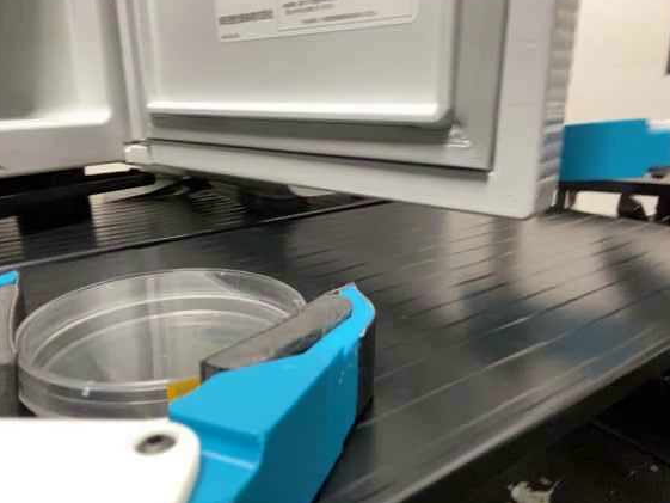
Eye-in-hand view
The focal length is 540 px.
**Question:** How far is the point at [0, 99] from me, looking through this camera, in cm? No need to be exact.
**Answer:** approximately 50 cm

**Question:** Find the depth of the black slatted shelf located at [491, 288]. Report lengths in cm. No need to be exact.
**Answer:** approximately 26 cm

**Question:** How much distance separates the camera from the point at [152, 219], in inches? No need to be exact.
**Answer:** approximately 16 in

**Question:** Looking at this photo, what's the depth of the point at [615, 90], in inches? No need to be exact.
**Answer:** approximately 40 in

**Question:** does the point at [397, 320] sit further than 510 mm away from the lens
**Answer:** no

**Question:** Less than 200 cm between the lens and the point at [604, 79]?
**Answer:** yes

